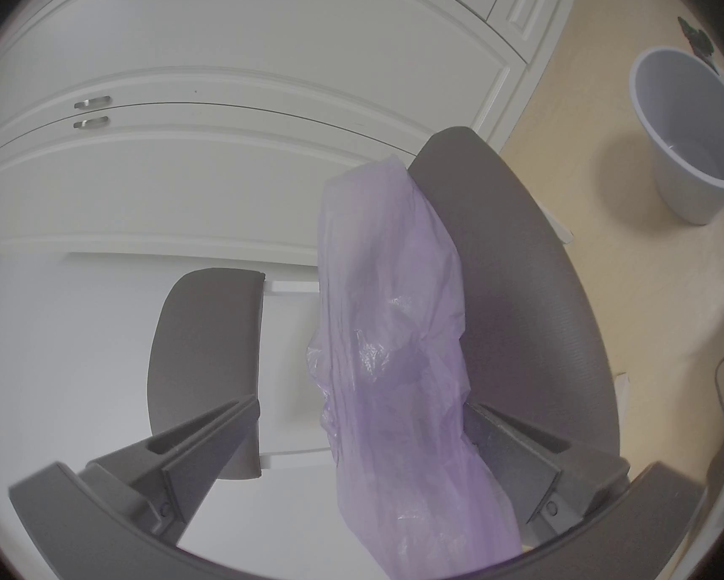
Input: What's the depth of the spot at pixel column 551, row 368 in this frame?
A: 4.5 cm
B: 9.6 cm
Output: B
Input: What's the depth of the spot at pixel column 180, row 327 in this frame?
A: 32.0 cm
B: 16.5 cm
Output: A
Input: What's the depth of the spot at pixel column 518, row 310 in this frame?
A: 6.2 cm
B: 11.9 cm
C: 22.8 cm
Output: B
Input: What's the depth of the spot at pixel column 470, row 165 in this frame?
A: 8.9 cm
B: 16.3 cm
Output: B
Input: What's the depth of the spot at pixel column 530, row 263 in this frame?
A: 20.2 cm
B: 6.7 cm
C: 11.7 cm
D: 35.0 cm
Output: C
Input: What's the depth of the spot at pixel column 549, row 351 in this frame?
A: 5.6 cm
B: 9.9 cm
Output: B
